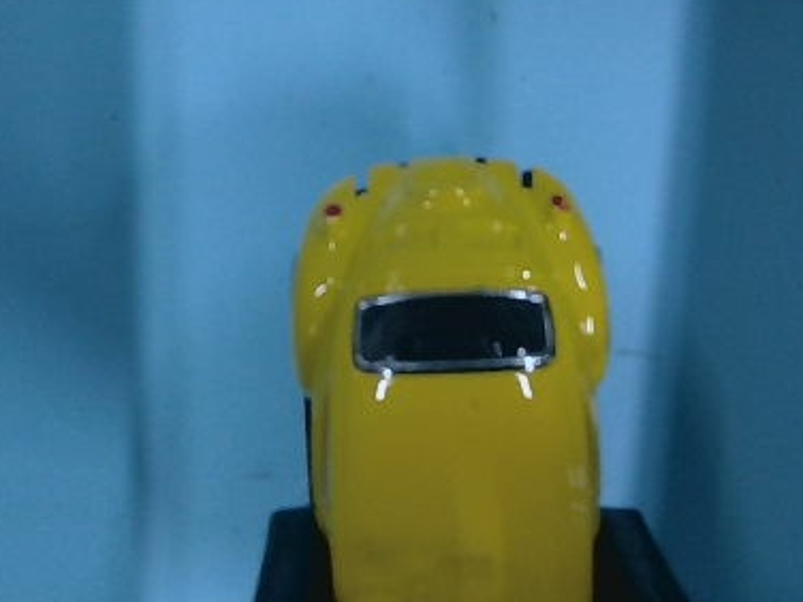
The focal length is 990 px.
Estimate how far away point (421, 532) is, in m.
0.12
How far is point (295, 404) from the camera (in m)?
0.20
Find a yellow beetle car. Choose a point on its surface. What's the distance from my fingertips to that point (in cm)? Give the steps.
Where the fingertips would meet: at (457, 573), depth ≈ 16.0 cm
Yellow beetle car: at (451, 325), depth ≈ 12.9 cm
Ahead = object depth − fingertip depth = 12.9 − 16.0 = -3.1 cm
Right of the fingertips ≈ -0.3 cm
Down from the fingertips ≈ -4.4 cm
Straight-line distance = √(ahead² + right² + down²) = √((-3.1)² + (-0.3)² + (-4.4)²) = 5.4 cm
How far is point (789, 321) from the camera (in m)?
0.19
